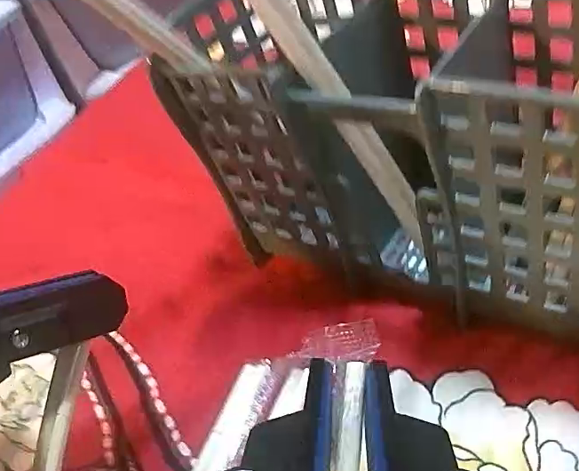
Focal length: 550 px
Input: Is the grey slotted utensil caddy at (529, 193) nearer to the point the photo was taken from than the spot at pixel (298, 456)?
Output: no
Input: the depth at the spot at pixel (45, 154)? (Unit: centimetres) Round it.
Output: about 44 centimetres
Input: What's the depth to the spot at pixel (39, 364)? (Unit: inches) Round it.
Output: about 10 inches
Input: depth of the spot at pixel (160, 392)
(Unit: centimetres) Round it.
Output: about 22 centimetres
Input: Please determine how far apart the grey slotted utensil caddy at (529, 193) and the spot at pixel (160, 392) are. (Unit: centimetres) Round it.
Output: about 17 centimetres
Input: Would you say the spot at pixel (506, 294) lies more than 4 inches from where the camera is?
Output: yes
